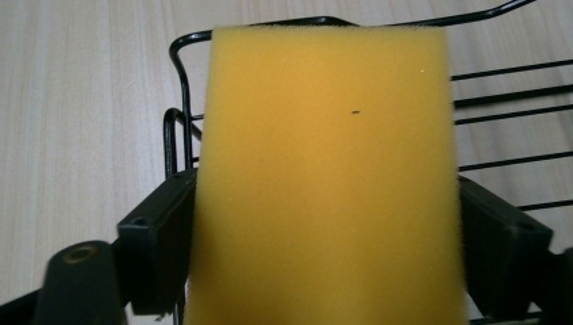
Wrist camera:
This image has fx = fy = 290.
Question: Looking at this photo, what's the depth of the yellow sponge @ (325, 176)? In metres, please. No need to be exact.
Answer: 0.07

Question: Looking at this photo, what's the depth of point (35, 257)? In metres, please. No need to be exact.
Answer: 0.15

Question: Looking at this photo, what's the depth of point (420, 279)? In metres, please. No need to be exact.
Answer: 0.07

Question: Looking at this photo, what's the depth of point (408, 285)? In metres, please. No need to be exact.
Answer: 0.07

